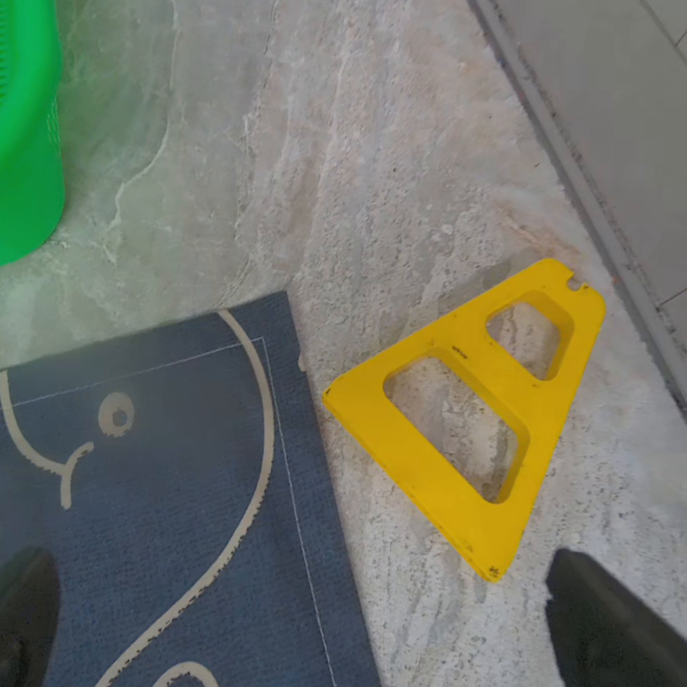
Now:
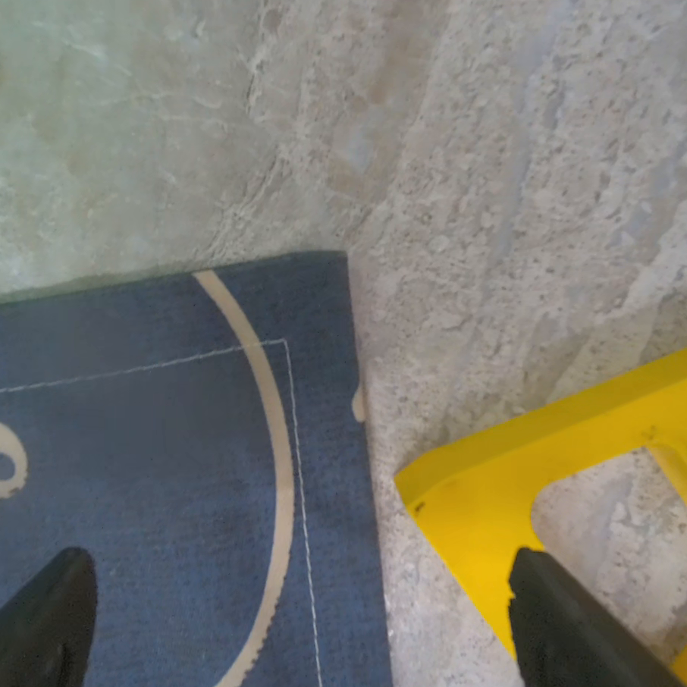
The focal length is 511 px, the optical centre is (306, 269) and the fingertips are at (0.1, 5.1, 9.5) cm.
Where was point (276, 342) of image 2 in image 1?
[258, 339]
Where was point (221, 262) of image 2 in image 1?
[226, 306]
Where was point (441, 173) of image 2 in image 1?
[324, 256]
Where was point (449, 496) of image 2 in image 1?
[343, 384]
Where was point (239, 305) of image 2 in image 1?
[238, 323]
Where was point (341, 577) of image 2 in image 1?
[303, 455]
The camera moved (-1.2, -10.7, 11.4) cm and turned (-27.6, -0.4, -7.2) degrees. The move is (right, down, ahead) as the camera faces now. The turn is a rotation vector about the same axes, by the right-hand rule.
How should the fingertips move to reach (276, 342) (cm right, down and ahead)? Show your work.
In image 1: (258, 339)
Lens distortion: small
With the camera's turn undone = (258, 339) rotated by (27.6, 0.4, 7.2) degrees = (267, 79)
Disparity in y = 79 − 342 = -263 px
Pixels from centre = 79 − 269 = -190 px
Depth = (focal length × move down − pixels from centre × move ahead) / disparity = (511 × (-10.7) − (-190) × 11.4) / (-263) = (-5467.7 − (-2166)) / (-263) = -3301.7 / (-263) = 12.6 cm
Right of the camera = (x − centre x) × depth / focal length = (276 − 306) × 12.6 / 511 = -0.7 cm
Down from the camera = (y − centre y) × depth / focal length = (342 − 269) × 12.6 / 511 = 1.8 cm
From the fingertips = (right, down, depth) − fingertips = (-0.7, 1.8, 12.6) − (0.1, 5.1, 9.5) = (-0.8, -3.3, 3.1) cm
Would closing now pinch that exact spot? no
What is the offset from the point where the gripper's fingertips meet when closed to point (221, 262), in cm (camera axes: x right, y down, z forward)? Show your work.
In image 1: (226, 306)
Lens distortion: small
With the camera's turn undone = (226, 306) rotated by (27.6, 0.4, 7.2) degrees = (235, 36)
Disparity in y = 36 − 262 = -226 px
Pixels from centre = 36 − 269 = -233 px
Depth = (focal length × move down − pixels from centre × move ahead) / disparity = (511 × (-10.7) − (-233) × 11.4) / (-226) = (-5467.7 − (-2656.2)) / (-226) = -2811.5 / (-226) = 12.4 cm
Right of the camera = (x − centre x) × depth / focal length = (221 − 306) × 12.4 / 511 = -2.1 cm
Down from the camera = (y − centre y) × depth / focal length = (262 − 269) × 12.4 / 511 = -0.2 cm
From the fingertips = (right, down, depth) − fingertips = (-2.1, -0.2, 12.4) − (0.1, 5.1, 9.5) = (-2.2, -5.3, 2.9) cm
Would closing now pinch that exact spot? no
